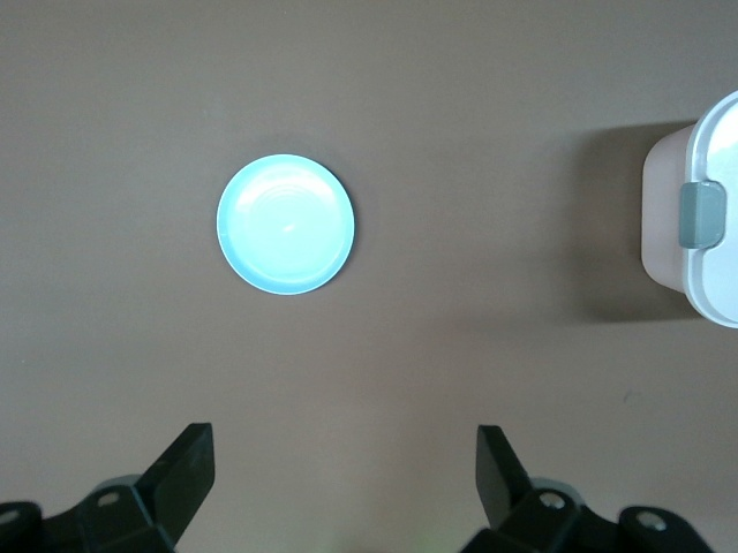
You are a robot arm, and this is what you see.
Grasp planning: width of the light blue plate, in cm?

18.4

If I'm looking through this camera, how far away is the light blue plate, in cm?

60.3

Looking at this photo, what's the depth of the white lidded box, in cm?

42.9

